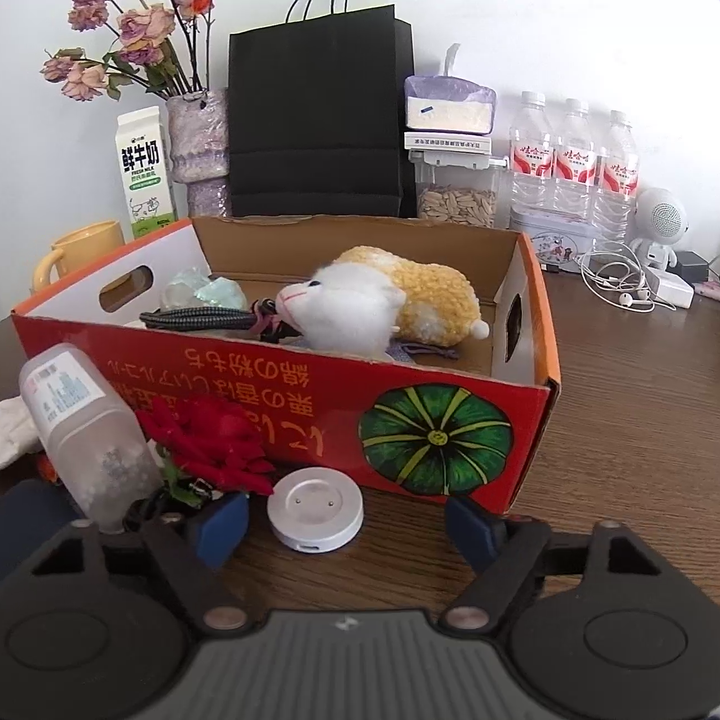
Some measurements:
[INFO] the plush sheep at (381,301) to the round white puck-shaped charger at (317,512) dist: 4 inches
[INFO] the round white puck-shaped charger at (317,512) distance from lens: 7 inches
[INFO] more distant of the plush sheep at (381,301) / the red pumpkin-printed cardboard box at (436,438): the plush sheep
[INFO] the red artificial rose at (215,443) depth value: 6 inches
